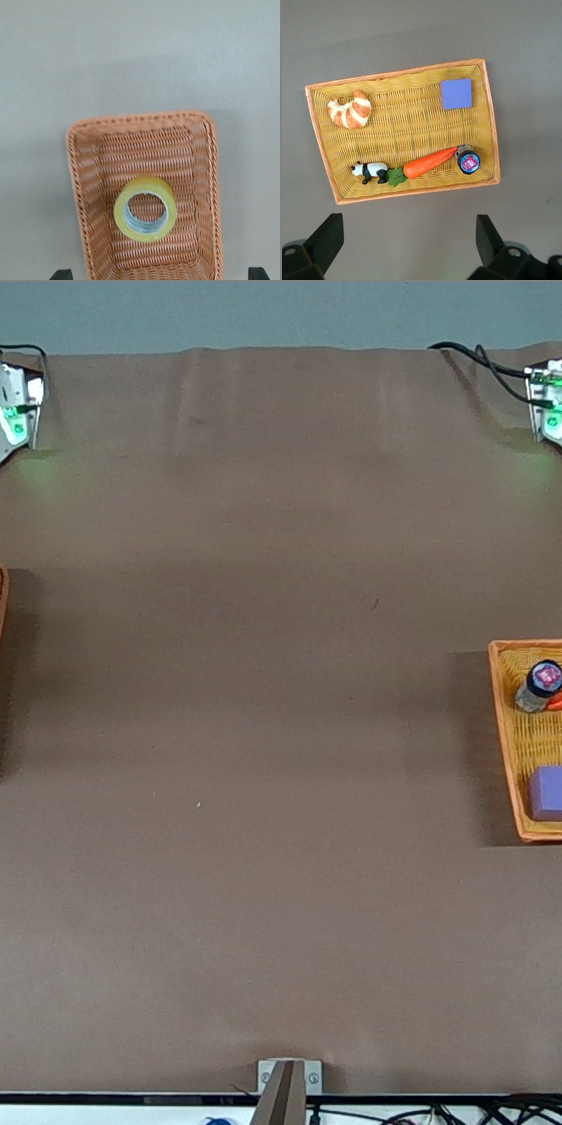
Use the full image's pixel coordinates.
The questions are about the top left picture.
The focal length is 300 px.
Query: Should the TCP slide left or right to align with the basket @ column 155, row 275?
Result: left
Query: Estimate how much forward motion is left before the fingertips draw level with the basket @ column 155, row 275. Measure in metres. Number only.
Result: 0.40
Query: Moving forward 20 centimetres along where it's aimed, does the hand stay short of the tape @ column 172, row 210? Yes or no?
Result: yes
